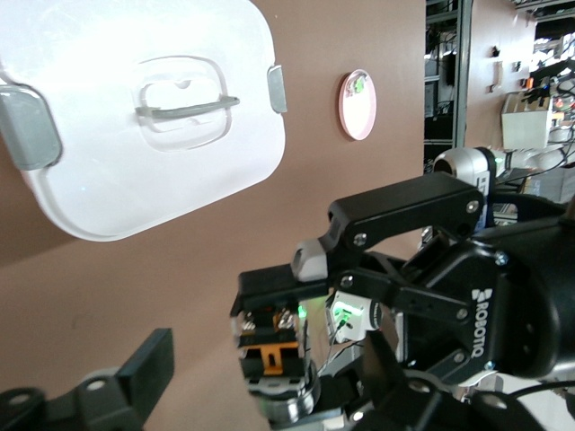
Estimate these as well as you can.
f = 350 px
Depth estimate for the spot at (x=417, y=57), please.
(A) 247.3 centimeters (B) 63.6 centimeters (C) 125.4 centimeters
(C) 125.4 centimeters

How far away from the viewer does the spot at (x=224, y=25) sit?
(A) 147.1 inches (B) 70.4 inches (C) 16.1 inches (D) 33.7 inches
(C) 16.1 inches

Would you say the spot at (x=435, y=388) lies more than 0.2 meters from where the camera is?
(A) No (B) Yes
(A) No

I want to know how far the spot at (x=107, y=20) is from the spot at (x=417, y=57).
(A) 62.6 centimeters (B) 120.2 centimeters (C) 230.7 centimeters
(B) 120.2 centimeters

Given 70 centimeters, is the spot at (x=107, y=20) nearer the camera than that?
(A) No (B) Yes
(B) Yes

